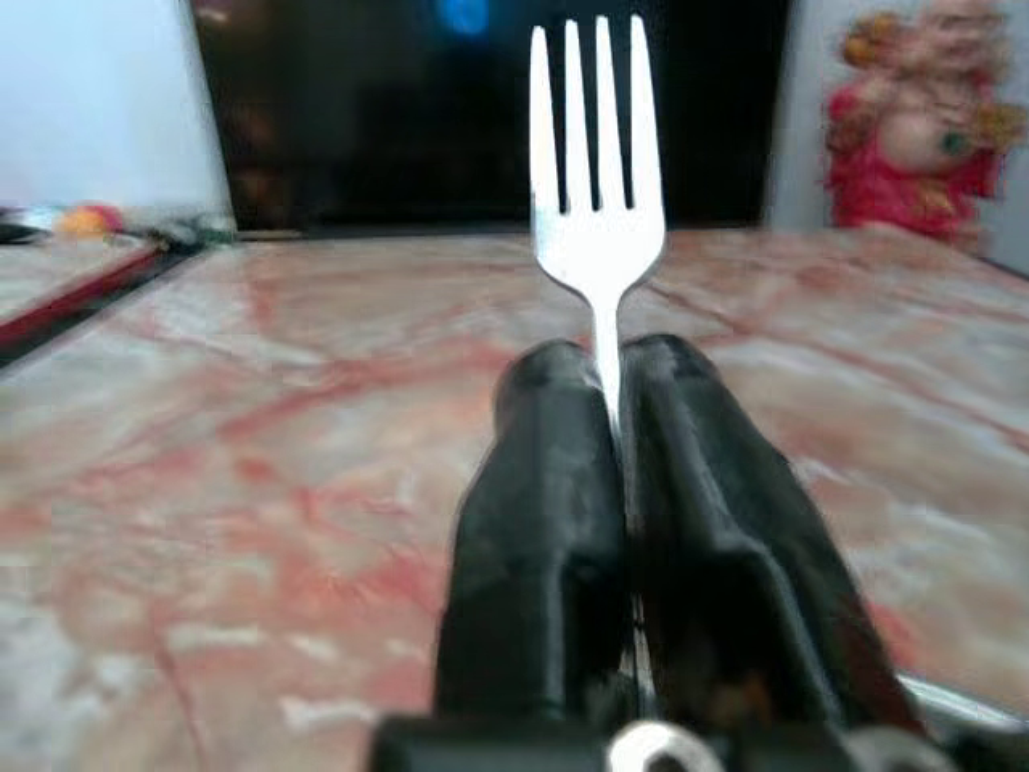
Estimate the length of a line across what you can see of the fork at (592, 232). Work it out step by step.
Real size ~ 2.3 cm
Endpoints: (534, 237), (664, 226)
Size in the image = sqrt((664 - 534)**2 + (237 - 226)**2) = 130 px
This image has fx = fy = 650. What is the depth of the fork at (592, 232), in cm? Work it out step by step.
Depth = focal length * real size / size in the image = 650 * 2.3 / 130 = 11.5 cm
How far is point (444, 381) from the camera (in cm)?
45.9
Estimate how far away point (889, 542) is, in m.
0.293
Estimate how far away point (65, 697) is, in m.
0.235
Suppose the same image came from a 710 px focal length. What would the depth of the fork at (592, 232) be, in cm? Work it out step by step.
Depth = focal length * real size / size in the image = 710 * 2.3 / 130 = 12.6 cm
